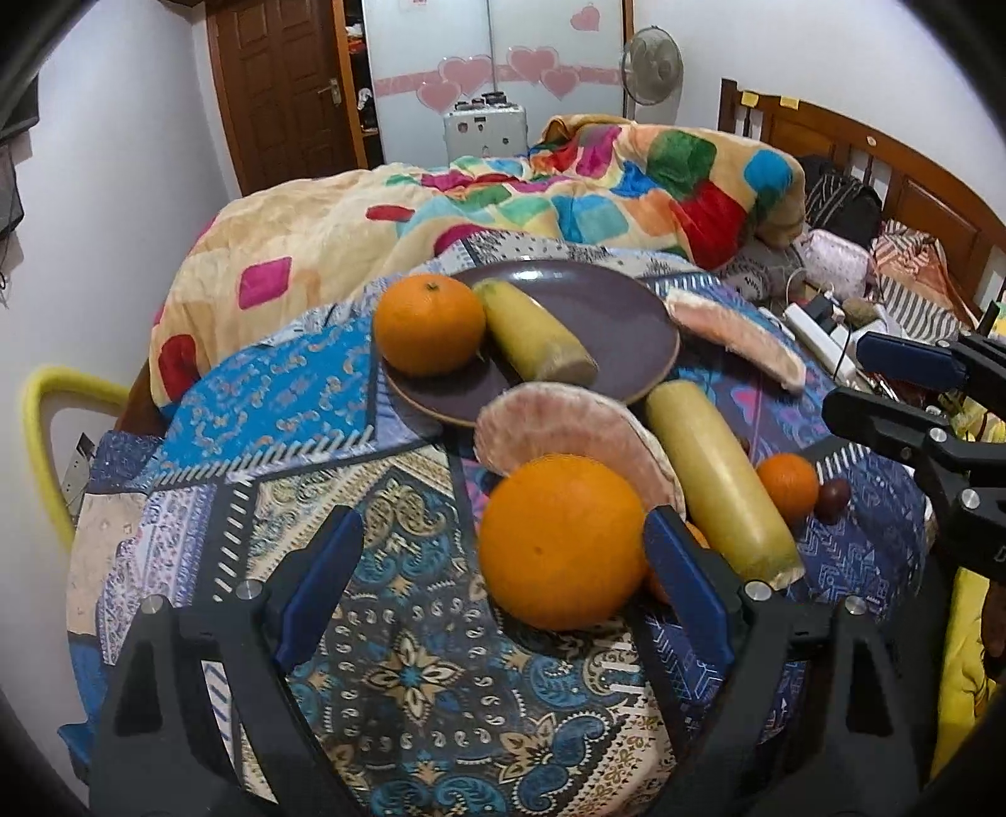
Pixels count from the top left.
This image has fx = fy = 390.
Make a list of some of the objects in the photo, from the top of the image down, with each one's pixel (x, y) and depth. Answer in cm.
white box: [494, 127], 135.8 cm
colorful patchwork blanket: [271, 256], 49.2 cm
peeled pomelo segment: [717, 323], 22.2 cm
orange fruit: [424, 325], 20.3 cm
purple plate: [632, 338], 24.0 cm
yellow-green cylindrical vegetable: [539, 347], 19.6 cm
white power strip: [823, 347], 48.3 cm
peeled pomelo segment: [529, 422], 16.3 cm
orange fruit: [790, 481], 13.8 cm
yellow-green cylindrical vegetable: [726, 498], 13.6 cm
orange fruit: [561, 548], 11.3 cm

